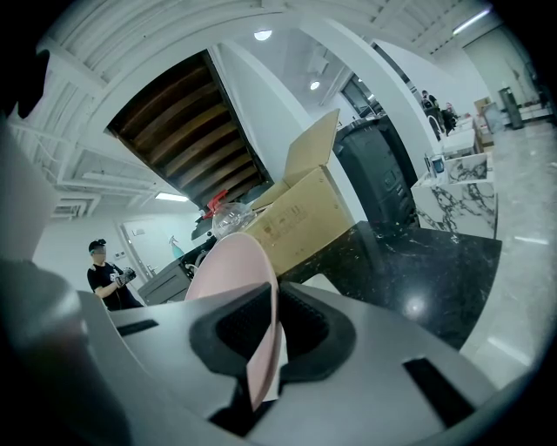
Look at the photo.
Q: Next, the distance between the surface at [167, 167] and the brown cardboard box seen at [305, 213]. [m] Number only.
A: 1.99
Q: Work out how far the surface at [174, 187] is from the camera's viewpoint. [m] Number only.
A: 1.58
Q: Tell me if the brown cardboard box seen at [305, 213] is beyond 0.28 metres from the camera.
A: Yes
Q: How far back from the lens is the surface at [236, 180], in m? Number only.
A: 2.18
